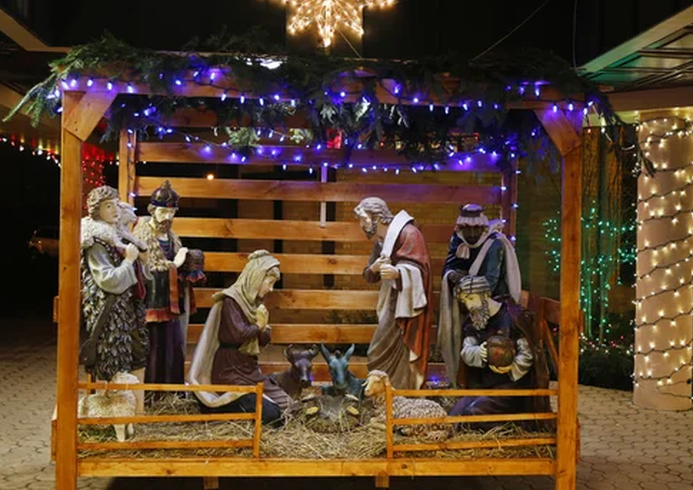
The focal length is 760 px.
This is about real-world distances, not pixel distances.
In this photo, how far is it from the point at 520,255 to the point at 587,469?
655cm

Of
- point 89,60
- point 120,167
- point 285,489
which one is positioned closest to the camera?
point 89,60

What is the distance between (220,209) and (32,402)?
5903mm

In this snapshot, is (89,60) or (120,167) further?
(120,167)

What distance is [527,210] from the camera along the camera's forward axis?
12.1 metres

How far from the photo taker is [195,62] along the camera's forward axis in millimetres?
4569

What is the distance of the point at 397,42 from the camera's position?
24.6ft

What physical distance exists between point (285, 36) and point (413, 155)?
1.93 metres

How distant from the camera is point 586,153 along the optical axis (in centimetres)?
1151

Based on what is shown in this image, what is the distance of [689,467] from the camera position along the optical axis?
5.99 m

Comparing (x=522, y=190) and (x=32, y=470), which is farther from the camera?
(x=522, y=190)

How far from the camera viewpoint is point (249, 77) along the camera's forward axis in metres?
4.58

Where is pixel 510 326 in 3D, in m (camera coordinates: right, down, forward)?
(1.16, 0.57, 5.36)

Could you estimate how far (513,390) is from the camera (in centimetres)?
485

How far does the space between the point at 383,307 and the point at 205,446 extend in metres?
1.78

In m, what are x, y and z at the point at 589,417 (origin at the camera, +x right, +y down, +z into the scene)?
(2.42, 1.72, 7.59)

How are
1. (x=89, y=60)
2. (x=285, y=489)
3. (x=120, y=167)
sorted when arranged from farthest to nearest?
(x=120, y=167) > (x=285, y=489) > (x=89, y=60)

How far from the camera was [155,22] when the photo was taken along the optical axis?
7260mm

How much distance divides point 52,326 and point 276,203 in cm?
501

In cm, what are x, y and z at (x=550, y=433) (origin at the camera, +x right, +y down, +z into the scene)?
(134, 123, 499)

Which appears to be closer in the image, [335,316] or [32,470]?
[32,470]

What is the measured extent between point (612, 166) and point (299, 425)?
770 cm

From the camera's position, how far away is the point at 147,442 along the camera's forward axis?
183 inches
